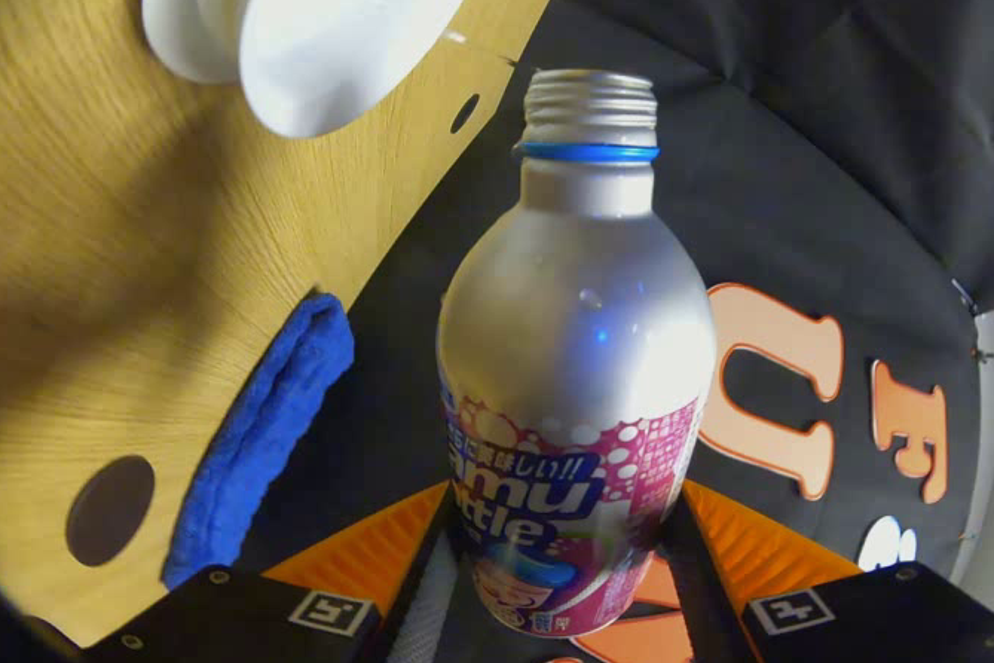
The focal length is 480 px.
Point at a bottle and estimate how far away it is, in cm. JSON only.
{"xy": [577, 311], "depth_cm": 7.9}
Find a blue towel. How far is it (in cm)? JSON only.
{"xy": [306, 359], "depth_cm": 28.3}
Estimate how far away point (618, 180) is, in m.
0.08
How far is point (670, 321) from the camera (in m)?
0.08
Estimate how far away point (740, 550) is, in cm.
8.8
